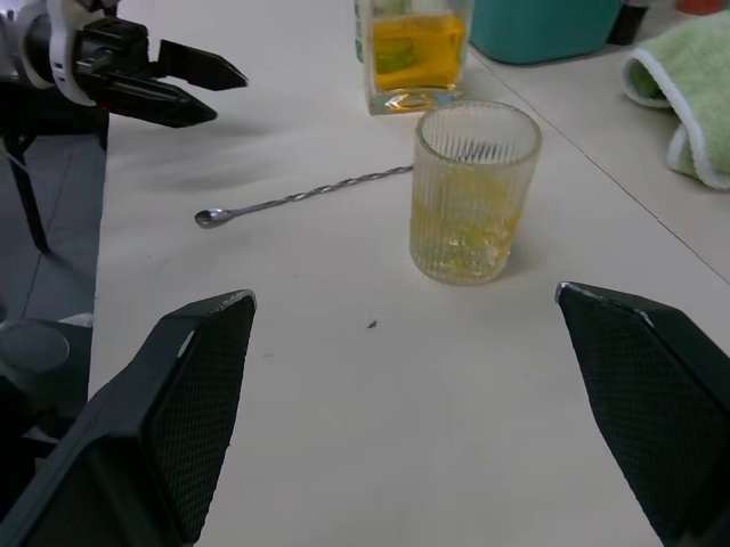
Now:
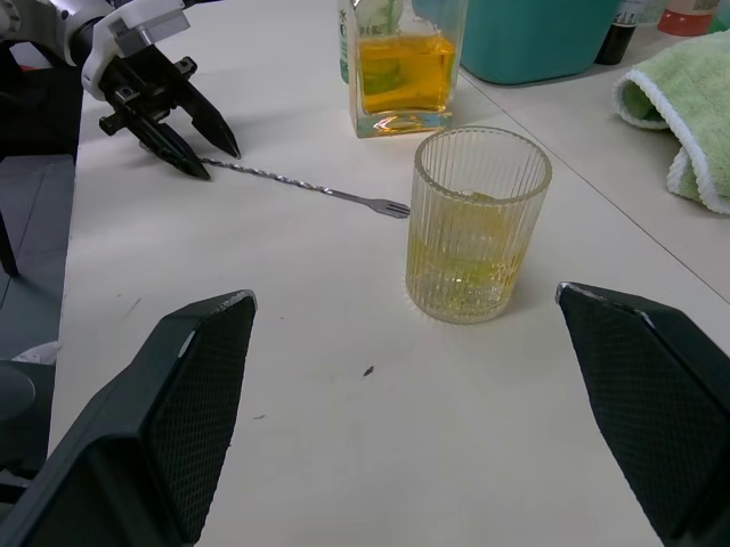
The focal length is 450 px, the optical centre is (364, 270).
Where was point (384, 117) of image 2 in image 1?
[396, 95]
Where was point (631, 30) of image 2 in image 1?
[643, 9]
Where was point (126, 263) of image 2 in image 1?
[155, 228]
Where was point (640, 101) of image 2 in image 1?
[647, 81]
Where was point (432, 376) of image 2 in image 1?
[430, 330]
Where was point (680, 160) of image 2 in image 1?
[679, 136]
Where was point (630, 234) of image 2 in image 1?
[626, 207]
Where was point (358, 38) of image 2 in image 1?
[372, 18]
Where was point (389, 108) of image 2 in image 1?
[401, 87]
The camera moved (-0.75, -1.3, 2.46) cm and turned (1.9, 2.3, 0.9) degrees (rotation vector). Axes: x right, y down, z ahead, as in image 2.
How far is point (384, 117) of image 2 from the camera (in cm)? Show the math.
In image 1: (396, 95)
Lens distortion: small
Corrected for the turn = (396, 95) rotated by (-1.9, -2.3, -0.9) degrees = (375, 112)
Shift in x = 375 - 384 = -9 px, too small to triangulate
Estimated depth: about 39.3 cm
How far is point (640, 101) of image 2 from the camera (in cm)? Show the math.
In image 1: (647, 81)
Lens distortion: small
Corrected for the turn = (647, 81) rotated by (-1.9, -2.3, -0.9) degrees = (616, 98)
Shift in x = 616 - 640 = -24 px
Pixels from centre = 616 - 364 = 252 px
Depth = (focal length * move right - pixels from centre * move ahead) / shift = (450 * (-0.75) - 252 * 2.46) / (-24) = (-337.5 - 619.92) / (-24) = -957.42 / (-24) = 39.9 cm
